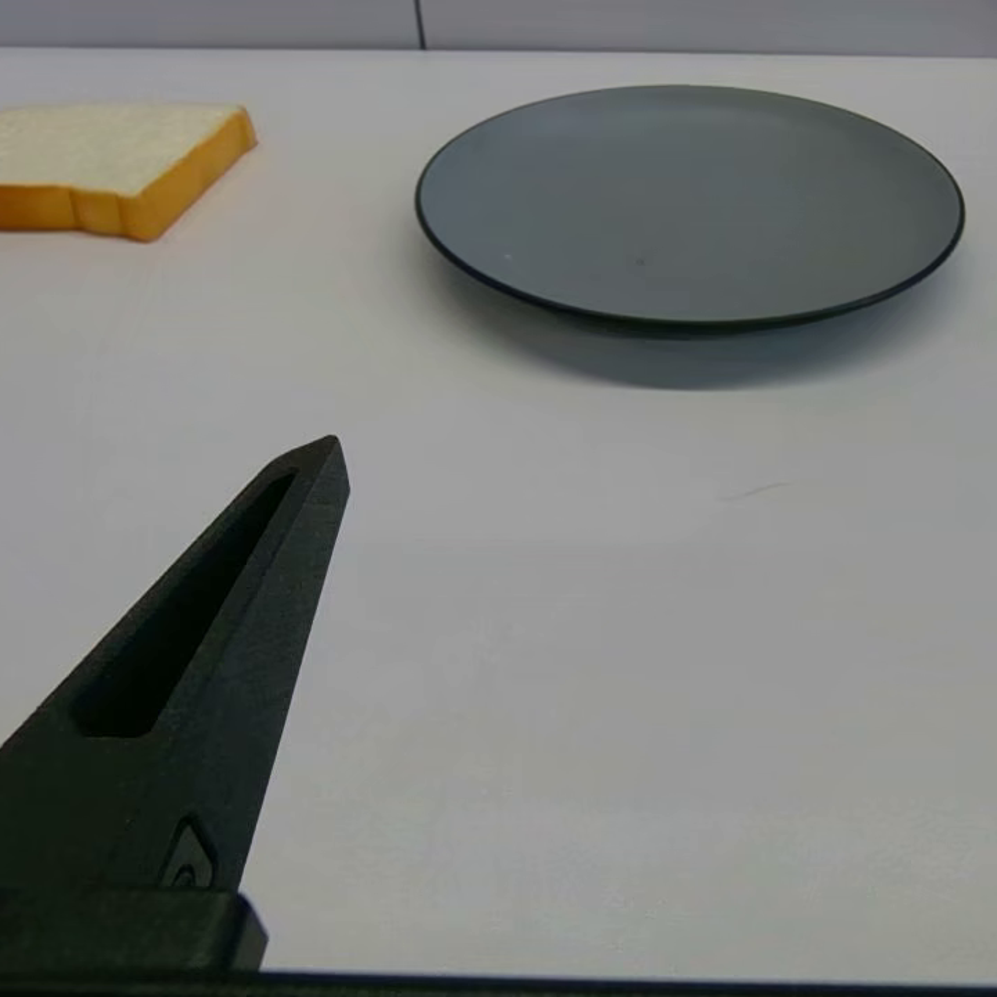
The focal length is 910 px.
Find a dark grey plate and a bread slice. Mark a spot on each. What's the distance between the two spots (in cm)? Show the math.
Dark grey plate: at (687, 202), depth ≈ 42.1 cm
Bread slice: at (82, 168), depth ≈ 44.0 cm
Offset across the image ≈ 30.4 cm
Depth offset = 44.0 - 42.1 = 1.9 cm
Distance = √(offset across the image² + depth offset²) = √(30.4² + 1.9²) = 30.5 cm
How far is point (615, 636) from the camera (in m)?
0.27
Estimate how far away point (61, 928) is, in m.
0.06
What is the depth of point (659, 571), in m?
0.28
